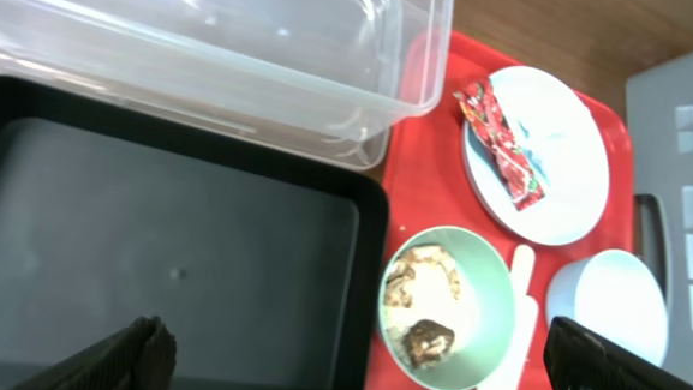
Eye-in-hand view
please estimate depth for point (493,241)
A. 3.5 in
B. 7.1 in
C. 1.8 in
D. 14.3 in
D. 14.3 in
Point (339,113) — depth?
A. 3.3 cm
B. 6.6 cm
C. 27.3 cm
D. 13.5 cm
C. 27.3 cm
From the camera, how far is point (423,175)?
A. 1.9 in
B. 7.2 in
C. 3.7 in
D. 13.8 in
D. 13.8 in
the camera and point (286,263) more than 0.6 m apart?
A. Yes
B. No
B. No
